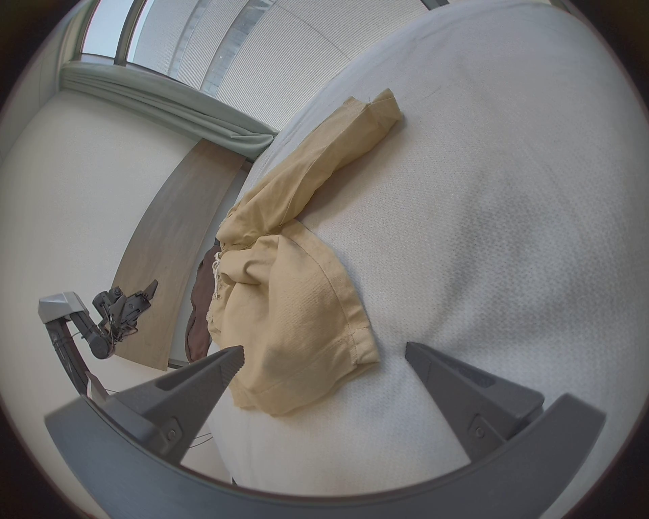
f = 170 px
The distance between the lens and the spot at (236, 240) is 0.294 metres.
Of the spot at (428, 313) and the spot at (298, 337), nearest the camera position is the spot at (428, 313).
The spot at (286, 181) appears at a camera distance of 0.169 metres.
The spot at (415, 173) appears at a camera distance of 0.096 metres.
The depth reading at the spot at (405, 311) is 0.077 metres.
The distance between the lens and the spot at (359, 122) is 0.110 metres.
